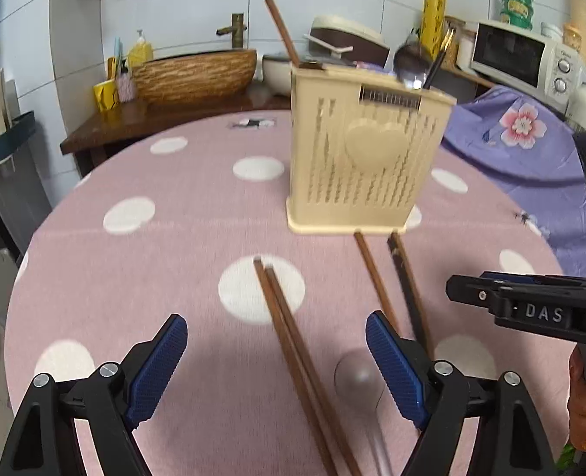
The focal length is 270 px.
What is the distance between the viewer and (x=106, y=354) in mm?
152

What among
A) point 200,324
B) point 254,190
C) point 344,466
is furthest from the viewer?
point 254,190

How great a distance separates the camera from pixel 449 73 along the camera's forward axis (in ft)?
2.894

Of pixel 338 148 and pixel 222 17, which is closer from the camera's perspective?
pixel 338 148

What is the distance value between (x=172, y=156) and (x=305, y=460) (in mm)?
426

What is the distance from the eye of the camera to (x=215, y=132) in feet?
1.537

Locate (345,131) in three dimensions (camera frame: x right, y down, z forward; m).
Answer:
(0.042, -0.084, 0.197)

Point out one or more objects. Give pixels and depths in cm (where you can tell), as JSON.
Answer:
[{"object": "pink dotted table", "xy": [148, 255], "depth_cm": 23.1}, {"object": "wooden basin", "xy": [195, 74], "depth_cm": 53.7}, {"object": "metal spoon", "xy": [411, 65], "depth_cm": 20.2}, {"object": "microwave", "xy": [526, 61]}, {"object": "beige utensil holder", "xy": [361, 155], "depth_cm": 21.2}, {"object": "brown chopstick", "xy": [282, 32], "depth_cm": 19.1}]

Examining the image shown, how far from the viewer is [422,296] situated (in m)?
0.218

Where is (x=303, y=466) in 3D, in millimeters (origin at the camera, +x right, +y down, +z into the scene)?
(8, 136, 116)

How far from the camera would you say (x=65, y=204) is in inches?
11.15

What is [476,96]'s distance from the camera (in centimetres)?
79.1

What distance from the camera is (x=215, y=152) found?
0.400 metres

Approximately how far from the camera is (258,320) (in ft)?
0.633

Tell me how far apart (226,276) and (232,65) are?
1.979 feet

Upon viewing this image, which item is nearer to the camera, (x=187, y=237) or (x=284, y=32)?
(x=284, y=32)

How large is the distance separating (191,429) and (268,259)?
0.156 meters

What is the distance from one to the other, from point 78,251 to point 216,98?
0.566 m
